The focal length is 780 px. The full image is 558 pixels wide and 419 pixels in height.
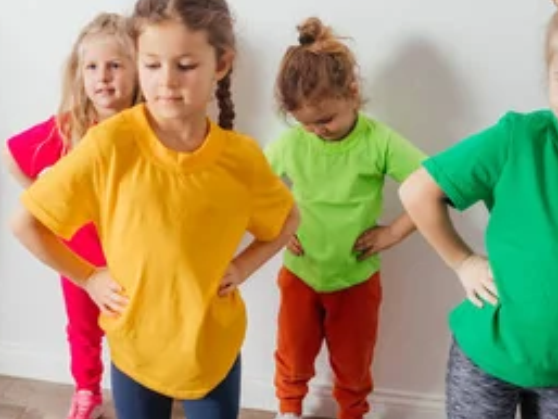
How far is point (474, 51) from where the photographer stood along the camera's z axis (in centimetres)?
188

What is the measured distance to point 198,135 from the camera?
4.39ft

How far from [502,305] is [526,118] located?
322 millimetres

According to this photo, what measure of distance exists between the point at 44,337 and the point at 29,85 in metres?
0.75

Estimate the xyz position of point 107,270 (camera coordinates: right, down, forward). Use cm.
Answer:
(-30, 11, 138)

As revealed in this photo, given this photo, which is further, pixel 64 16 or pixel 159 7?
pixel 64 16

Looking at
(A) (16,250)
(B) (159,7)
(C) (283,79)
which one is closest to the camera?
(B) (159,7)

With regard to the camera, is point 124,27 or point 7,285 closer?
point 124,27

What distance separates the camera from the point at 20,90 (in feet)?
6.89

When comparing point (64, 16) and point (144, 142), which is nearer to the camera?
point (144, 142)

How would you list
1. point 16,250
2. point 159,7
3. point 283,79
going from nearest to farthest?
1. point 159,7
2. point 283,79
3. point 16,250

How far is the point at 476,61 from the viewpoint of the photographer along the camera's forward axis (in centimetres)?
189

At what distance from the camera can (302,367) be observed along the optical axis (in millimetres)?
2055

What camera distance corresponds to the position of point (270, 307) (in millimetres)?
2168

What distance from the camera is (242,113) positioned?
79.9 inches

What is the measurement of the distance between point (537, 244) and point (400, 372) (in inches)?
39.0

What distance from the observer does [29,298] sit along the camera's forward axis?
2.30m

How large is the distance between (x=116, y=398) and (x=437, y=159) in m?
0.72

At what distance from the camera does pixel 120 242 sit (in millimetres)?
1320

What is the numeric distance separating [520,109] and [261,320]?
2.92ft

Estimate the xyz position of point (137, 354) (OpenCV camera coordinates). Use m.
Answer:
(-0.24, 0.25, 1.35)

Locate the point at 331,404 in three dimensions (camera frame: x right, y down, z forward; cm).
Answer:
(15, 55, 224)

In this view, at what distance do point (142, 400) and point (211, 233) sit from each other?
331 mm
